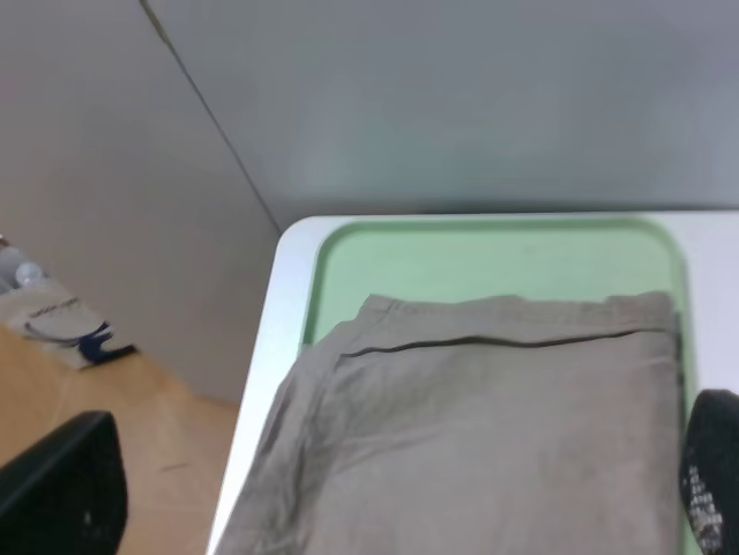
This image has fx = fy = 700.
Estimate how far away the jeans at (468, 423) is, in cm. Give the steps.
Real span ≈ 25.3 cm
Endpoints: (265, 423), (679, 423)
Apparent span = 679 - 265 = 414 px
Distance from the camera = focal length · real span / apparent span = 700 · 25.3 / 414 = 42.8 cm
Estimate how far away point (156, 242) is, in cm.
71.8
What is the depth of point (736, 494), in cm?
9.1
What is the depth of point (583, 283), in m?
0.49
